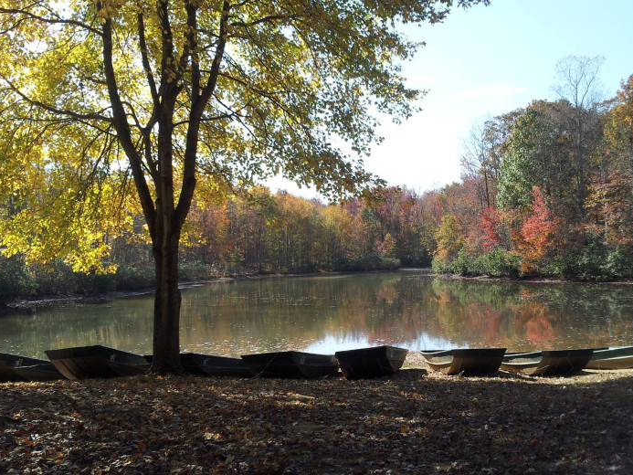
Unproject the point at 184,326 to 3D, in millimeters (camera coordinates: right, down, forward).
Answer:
(-5750, 3866, 20204)

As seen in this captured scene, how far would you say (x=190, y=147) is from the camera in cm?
878

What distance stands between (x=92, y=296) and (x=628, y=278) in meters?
38.0

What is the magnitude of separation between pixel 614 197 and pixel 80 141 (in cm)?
3481

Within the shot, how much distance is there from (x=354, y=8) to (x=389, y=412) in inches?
264

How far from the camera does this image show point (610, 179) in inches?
1315

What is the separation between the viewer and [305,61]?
32.8 feet

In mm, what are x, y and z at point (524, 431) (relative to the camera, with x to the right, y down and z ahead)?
(2011, 1875, 4486)

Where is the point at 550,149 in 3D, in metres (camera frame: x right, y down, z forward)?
(18.94, -7.14, 37.63)

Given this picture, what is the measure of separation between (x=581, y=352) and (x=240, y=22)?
9.30 m

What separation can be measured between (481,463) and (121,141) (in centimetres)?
786

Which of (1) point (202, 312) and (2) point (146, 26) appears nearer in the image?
(2) point (146, 26)

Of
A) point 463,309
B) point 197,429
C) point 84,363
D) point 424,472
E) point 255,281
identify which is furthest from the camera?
point 255,281

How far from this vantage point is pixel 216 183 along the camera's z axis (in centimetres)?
1087

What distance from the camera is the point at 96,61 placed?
32.9 ft

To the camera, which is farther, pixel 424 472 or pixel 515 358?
pixel 515 358

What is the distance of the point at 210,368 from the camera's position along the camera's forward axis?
9381 millimetres

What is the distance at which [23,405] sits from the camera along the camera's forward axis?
5279mm

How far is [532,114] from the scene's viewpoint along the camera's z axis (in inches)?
1530

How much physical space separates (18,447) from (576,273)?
3743 centimetres

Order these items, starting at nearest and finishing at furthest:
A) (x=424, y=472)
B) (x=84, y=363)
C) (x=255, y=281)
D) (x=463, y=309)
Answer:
(x=424, y=472) < (x=84, y=363) < (x=463, y=309) < (x=255, y=281)

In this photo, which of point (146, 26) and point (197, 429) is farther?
point (146, 26)

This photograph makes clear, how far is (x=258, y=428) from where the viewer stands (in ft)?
15.7
